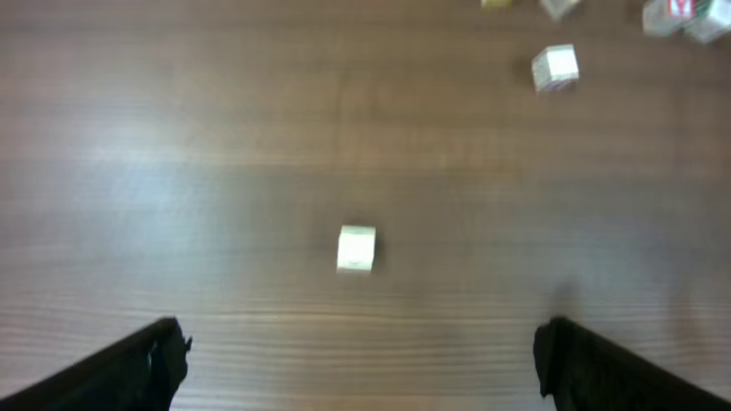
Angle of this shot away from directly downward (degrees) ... 9 degrees
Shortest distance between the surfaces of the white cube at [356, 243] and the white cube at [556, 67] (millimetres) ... 228 mm
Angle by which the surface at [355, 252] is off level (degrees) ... 4 degrees
